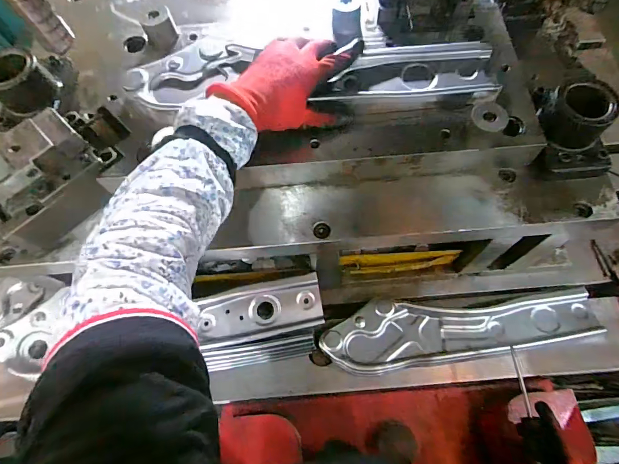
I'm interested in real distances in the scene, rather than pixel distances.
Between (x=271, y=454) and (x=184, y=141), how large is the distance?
444mm

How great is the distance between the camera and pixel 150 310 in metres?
0.26

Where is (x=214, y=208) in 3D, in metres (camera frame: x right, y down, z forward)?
(-0.083, -0.020, 0.337)

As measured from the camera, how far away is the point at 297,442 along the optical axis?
0.54 metres

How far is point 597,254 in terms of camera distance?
0.69m

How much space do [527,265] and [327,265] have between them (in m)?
0.34

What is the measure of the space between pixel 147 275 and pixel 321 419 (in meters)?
0.49

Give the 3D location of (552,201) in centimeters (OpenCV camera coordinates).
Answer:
(31.5, -3.9, 46.9)

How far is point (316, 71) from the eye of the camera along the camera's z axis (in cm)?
41.2

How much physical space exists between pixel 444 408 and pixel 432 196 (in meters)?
0.38

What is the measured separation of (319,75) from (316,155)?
0.09 metres

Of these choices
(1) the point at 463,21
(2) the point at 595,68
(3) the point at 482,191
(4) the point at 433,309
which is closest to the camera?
(3) the point at 482,191

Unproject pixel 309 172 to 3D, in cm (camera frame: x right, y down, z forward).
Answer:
(0.1, -7.6, 48.2)

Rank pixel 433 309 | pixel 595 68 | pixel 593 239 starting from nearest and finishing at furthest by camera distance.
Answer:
pixel 433 309 → pixel 593 239 → pixel 595 68

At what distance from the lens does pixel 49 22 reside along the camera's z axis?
294 mm

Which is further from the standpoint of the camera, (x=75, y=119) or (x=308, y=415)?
(x=308, y=415)

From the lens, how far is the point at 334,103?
17.15 inches

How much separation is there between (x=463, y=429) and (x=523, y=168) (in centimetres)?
44.2

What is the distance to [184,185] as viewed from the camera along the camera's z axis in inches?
12.34

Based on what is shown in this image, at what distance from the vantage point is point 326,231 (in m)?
0.47

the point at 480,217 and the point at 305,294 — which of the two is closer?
the point at 480,217

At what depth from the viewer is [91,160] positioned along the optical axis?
452 mm
